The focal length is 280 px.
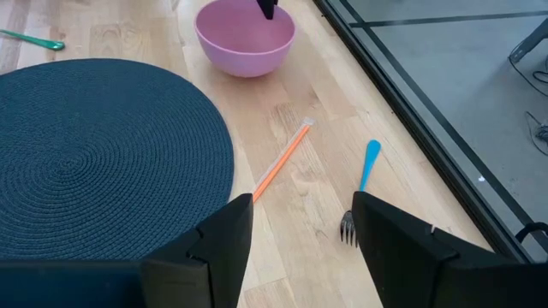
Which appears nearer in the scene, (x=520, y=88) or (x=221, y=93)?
(x=221, y=93)

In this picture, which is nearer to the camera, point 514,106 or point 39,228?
point 39,228

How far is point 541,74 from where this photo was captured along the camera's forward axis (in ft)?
7.172

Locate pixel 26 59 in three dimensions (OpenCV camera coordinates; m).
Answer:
(-0.376, -0.146, 0.413)

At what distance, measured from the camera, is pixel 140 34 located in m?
0.479

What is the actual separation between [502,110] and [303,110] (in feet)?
6.946

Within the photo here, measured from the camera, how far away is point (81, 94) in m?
0.387

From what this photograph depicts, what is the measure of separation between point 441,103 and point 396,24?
0.953 meters

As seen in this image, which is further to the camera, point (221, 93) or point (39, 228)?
point (221, 93)

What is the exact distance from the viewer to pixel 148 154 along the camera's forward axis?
0.347 m

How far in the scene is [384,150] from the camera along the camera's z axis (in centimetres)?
39.9

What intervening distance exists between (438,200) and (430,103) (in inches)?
68.38

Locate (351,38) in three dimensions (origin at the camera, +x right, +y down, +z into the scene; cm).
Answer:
(14.4, -22.1, 51.8)

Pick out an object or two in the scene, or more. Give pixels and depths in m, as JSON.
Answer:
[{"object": "fork", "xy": [370, 159], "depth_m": 0.384}]

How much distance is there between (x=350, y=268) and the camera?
301mm

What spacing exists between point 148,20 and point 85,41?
4.51 inches

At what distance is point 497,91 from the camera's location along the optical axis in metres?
1.997

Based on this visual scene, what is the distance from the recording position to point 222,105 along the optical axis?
41.0 cm
